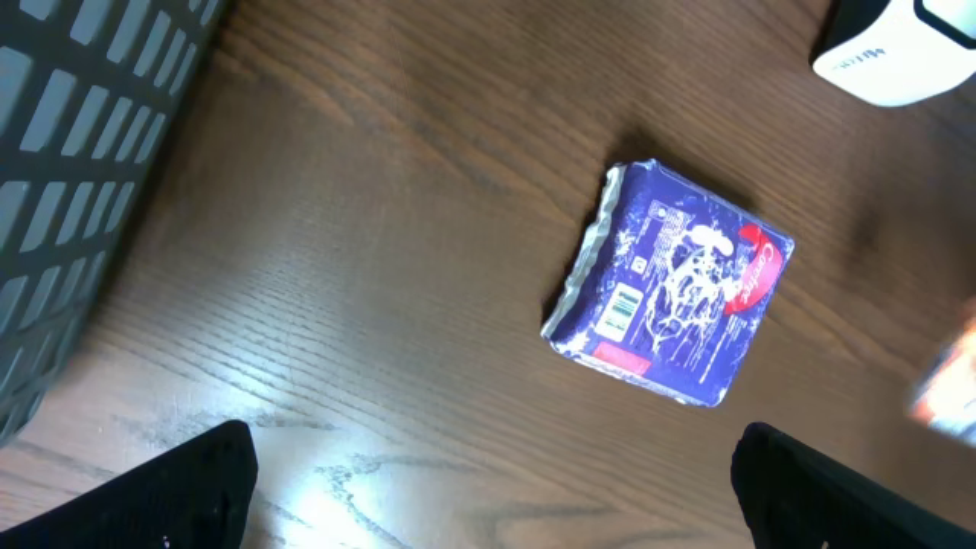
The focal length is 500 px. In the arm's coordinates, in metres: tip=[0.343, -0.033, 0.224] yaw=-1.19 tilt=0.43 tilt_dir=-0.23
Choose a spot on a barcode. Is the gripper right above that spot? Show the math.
Barcode: pixel (618, 314)
Going straight down, the gripper lands at: (398, 290)
Offset right in the picture: about 0.125 m
Offset up in the picture: about -0.010 m
Picture right, in the arm's axes = (cos(yaw), sin(yaw)) = (cos(-1.19), sin(-1.19)) = (0.372, -0.928)
Picture up, in the arm's axes = (-sin(yaw), cos(yaw)) = (0.928, 0.372)
Move = offset right * picture right + offset up * picture up = 0.125 * (0.372, -0.928) + (-0.010) * (0.928, 0.372) = (0.037, -0.120) m
New position = tip + move = (0.343, -0.033) + (0.037, -0.120) = (0.380, -0.153) m
Distance to move = sqrt(0.037^2 + (-0.120)^2) = 0.126 m
Lined up (within 0.02 m)? 0.126 >= 0.02, so no
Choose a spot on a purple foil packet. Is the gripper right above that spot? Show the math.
Purple foil packet: pixel (656, 319)
Going straight down, the gripper lands at: (398, 290)
Offset right in the picture: about 0.151 m
Offset up in the picture: about -0.014 m
Picture right, in the arm's axes = (cos(yaw), sin(yaw)) = (cos(-1.19), sin(-1.19)) = (0.372, -0.928)
Picture up, in the arm's axes = (-sin(yaw), cos(yaw)) = (0.928, 0.372)
Move = offset right * picture right + offset up * picture up = 0.151 * (0.372, -0.928) + (-0.014) * (0.928, 0.372) = (0.043, -0.145) m
New position = tip + move = (0.343, -0.033) + (0.043, -0.145) = (0.386, -0.178) m
Distance to move = sqrt(0.043^2 + (-0.145)^2) = 0.151 m
Lined up (within 0.02 m)? 0.151 >= 0.02, so no
